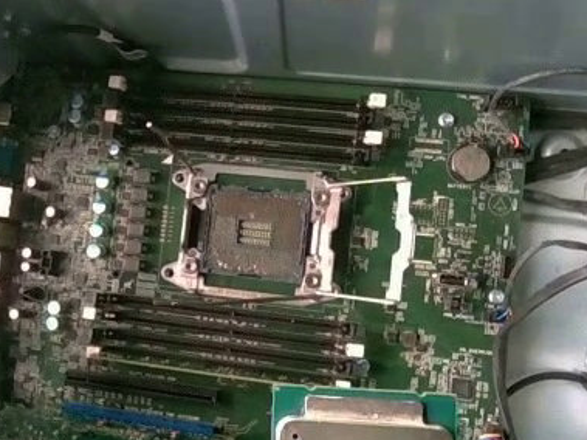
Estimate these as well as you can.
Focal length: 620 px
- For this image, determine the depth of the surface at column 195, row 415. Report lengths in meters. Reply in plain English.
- Looks like 0.351 m.
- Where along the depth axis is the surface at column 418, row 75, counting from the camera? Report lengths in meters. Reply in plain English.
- It's about 0.351 m away.
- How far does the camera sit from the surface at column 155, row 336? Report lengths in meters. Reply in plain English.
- 0.353 m, roughly.
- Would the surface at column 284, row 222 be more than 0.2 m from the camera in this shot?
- Yes.
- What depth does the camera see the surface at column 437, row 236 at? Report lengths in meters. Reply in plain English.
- Maybe 0.361 m.
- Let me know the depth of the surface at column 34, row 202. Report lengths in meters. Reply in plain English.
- Its depth is about 0.363 m.
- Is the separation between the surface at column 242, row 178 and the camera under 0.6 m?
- Yes.
